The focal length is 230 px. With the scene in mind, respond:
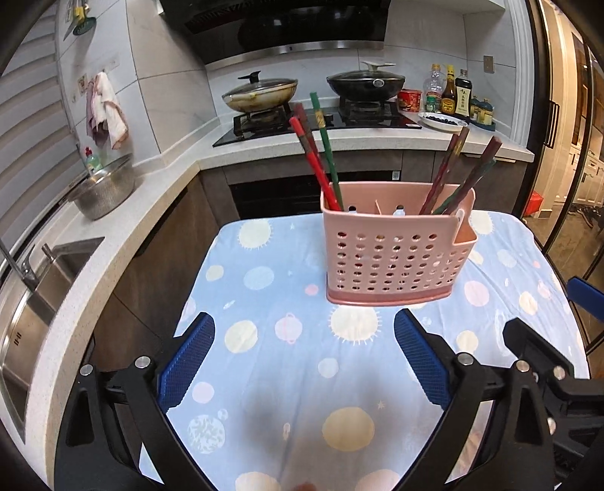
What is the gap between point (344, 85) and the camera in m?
0.699

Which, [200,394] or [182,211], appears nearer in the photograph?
[200,394]

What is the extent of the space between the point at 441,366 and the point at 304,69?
1.267 m

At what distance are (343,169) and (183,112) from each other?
0.718 meters

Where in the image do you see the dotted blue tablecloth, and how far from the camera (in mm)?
(283, 378), 235 mm

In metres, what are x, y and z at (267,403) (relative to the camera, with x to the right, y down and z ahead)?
(-0.039, 0.176, 0.212)

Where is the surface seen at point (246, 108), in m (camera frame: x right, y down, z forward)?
(-0.214, -0.525, 0.763)

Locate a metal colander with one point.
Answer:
(102, 189)

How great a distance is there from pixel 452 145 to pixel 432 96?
39.51 inches

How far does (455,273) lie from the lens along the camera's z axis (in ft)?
0.842

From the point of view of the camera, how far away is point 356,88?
2.244ft

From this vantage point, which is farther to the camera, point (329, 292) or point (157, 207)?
point (157, 207)

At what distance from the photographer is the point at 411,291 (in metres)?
0.273

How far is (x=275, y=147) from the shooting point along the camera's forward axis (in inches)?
25.91

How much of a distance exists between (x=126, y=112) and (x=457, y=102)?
53.00 inches

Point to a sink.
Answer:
(30, 302)

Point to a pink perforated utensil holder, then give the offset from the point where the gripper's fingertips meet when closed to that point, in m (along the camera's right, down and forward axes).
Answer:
(396, 261), offset (0.102, -0.018, 0.107)

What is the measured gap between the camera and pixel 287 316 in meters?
0.296

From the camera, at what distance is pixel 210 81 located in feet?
3.117

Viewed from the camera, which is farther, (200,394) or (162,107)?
(162,107)

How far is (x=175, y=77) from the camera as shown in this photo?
0.671 meters
